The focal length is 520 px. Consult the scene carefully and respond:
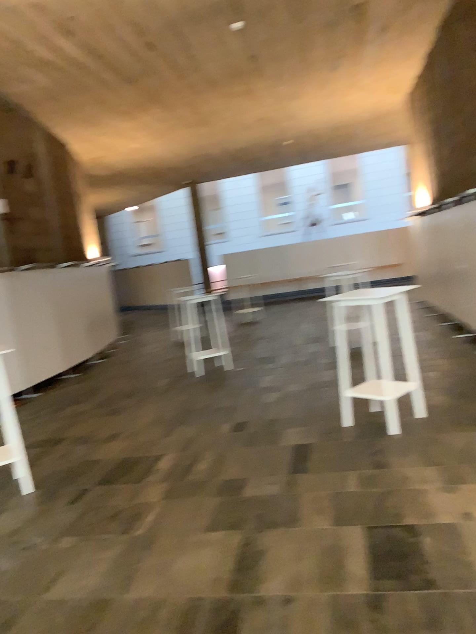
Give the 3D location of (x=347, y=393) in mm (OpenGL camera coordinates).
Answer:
(1009, -767, -4793)

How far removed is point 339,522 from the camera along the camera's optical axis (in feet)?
10.1

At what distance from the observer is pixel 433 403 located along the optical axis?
494cm

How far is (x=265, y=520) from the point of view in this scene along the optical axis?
10.6 ft

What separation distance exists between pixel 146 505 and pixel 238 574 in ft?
3.78

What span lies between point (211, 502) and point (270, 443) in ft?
3.55

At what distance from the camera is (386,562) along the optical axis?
8.60 feet

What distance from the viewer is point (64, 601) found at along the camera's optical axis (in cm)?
270

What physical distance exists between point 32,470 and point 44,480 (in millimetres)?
365

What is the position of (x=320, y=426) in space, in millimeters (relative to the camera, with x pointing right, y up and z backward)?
(758, -1061, -4785)

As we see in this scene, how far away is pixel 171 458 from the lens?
4473 mm

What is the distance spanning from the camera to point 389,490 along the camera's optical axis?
11.1 ft

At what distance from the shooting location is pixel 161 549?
3053 mm

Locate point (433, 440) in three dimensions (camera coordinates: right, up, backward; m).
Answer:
(1.53, -1.02, -4.08)

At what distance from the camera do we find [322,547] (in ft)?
9.30
